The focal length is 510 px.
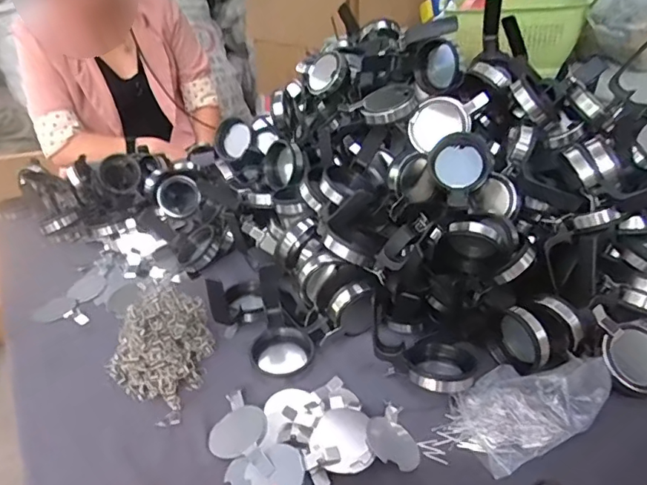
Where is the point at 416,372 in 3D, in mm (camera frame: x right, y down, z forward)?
(95, 133, 523)

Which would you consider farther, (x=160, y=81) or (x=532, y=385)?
(x=160, y=81)

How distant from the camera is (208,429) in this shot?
496 mm

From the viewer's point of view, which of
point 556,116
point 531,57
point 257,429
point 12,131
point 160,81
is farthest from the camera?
point 12,131

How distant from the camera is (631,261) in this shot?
1.807ft

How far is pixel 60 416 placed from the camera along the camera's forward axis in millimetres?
516

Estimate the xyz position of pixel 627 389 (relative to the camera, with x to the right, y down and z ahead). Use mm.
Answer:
(293, 143, 503)

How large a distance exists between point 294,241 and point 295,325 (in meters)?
0.10

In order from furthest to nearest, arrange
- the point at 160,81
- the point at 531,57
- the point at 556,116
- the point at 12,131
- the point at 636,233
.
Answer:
the point at 12,131
the point at 160,81
the point at 531,57
the point at 556,116
the point at 636,233

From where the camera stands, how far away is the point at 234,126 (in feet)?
2.71

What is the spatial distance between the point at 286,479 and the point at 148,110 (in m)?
1.05

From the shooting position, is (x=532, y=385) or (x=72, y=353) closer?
(x=532, y=385)

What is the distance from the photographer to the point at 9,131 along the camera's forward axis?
78.11 inches

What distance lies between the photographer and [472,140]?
0.62 metres

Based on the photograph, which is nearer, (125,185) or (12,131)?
(125,185)

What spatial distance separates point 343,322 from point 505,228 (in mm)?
205

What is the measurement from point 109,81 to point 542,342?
3.605 ft

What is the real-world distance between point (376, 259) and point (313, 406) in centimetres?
18.3

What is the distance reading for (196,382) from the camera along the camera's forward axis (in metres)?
0.55

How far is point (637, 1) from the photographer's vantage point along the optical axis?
779 millimetres

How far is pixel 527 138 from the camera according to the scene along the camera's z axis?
0.60 m

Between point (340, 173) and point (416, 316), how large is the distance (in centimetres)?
19.9

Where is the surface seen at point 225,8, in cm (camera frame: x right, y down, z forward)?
(-50.5, -120.4, 267.0)
